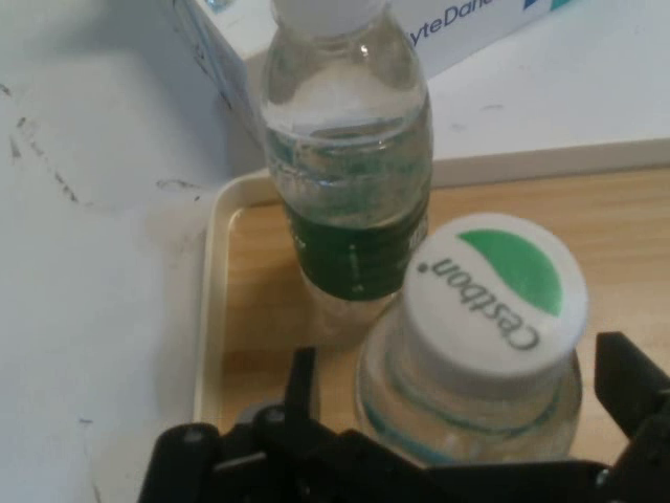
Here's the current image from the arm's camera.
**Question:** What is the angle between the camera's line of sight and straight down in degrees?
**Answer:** 30

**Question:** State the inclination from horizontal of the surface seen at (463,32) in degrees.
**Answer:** 90

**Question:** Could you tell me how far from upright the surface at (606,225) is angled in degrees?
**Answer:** 90

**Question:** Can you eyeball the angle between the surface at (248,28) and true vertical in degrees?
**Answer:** 88

